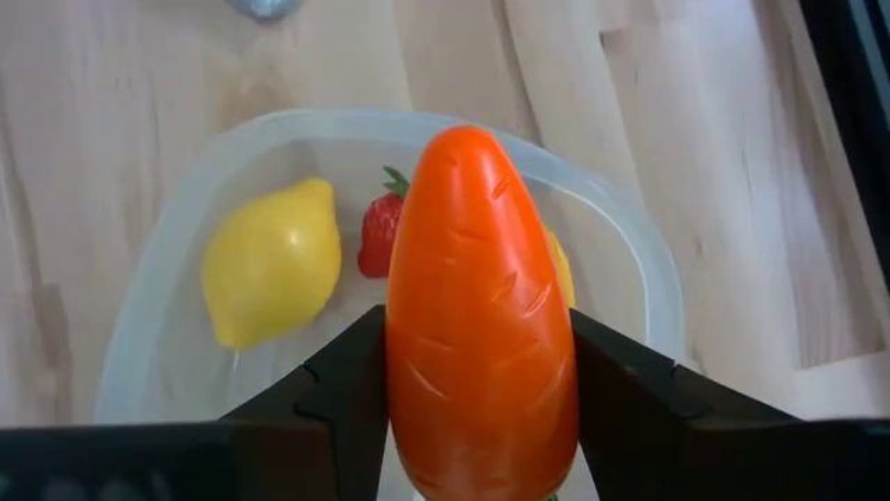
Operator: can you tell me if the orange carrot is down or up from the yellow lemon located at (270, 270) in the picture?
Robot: down
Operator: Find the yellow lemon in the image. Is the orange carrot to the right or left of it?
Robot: right
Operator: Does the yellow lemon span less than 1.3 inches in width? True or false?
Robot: false
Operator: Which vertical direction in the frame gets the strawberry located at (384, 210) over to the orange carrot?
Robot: down
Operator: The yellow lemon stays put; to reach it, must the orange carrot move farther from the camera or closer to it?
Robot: farther
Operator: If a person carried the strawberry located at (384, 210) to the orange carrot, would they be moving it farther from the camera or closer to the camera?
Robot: closer
